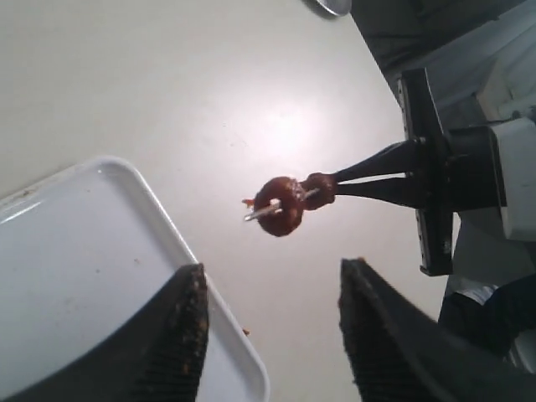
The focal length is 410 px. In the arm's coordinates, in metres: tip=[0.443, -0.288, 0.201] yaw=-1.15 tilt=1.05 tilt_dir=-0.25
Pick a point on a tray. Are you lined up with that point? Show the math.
Tray: pixel (92, 244)
Where the gripper would land if lowered straight down: (8, 323)
Offset right in the picture ≈ 0.044 m
Offset up in the picture ≈ 0.057 m
Picture right, in the arm's axes = (cos(yaw), sin(yaw)) = (cos(-1.15), sin(-1.15)) = (0.408, -0.913)
Picture up, in the arm's axes = (-sin(yaw), cos(yaw)) = (0.913, 0.408)
Move = offset right × picture right + offset up × picture up = 0.044 × (0.408, -0.913) + 0.057 × (0.913, 0.408) = (0.070, -0.017) m
Target = tip + move = (0.443, -0.288) + (0.070, -0.017) = (0.513, -0.305) m
Distance to move = √(0.070² + (-0.017)²) = 0.072 m
Lined up (within 0.02 m)? 0.072 ≥ 0.02, so no
